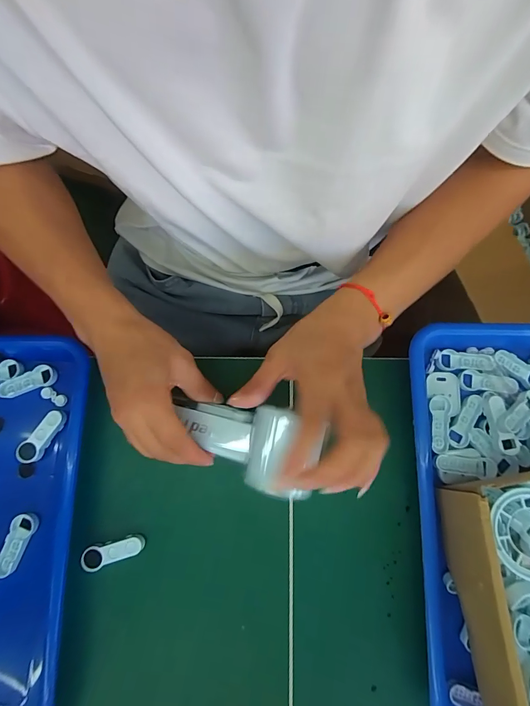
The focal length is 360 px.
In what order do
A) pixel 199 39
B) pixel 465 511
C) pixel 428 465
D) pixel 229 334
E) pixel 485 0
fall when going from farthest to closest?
pixel 229 334 → pixel 428 465 → pixel 465 511 → pixel 199 39 → pixel 485 0

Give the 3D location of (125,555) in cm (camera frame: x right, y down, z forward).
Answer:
(-11.6, 16.8, 30.1)

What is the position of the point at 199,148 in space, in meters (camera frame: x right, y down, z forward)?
(-0.041, -0.126, 0.223)

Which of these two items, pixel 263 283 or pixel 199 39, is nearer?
pixel 199 39

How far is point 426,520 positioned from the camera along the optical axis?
0.289 m

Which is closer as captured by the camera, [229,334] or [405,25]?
[405,25]

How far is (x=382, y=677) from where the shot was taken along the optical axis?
285mm

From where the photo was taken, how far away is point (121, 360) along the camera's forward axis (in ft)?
0.867

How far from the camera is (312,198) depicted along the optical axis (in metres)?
0.241

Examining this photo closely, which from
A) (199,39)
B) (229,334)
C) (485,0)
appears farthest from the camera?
(229,334)

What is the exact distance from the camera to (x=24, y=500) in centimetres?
31.6

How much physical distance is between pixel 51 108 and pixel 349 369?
0.240 m

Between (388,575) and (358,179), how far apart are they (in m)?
0.311

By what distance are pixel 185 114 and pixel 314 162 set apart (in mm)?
78

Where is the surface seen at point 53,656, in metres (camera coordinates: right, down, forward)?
(-0.157, 0.226, 0.269)

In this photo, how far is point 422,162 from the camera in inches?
8.45

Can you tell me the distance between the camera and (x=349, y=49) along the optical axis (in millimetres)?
162

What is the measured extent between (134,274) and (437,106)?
14.15 inches

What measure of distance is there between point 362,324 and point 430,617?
0.230 meters

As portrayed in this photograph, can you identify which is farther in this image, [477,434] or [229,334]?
[229,334]

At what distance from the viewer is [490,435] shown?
317mm

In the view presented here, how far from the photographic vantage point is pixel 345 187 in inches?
8.79

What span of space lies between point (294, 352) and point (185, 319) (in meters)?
0.246
